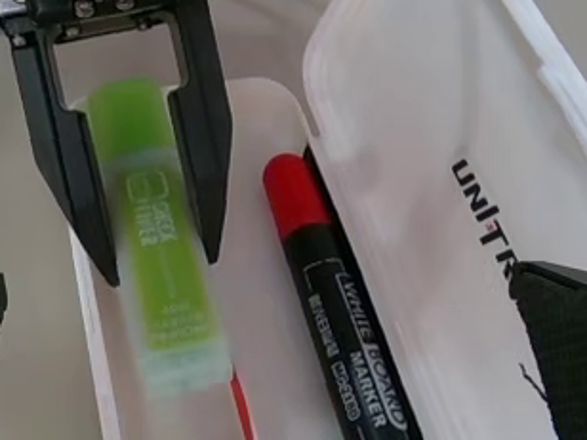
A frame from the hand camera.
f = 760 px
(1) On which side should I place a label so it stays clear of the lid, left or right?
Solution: left
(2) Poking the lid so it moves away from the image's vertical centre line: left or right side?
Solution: left
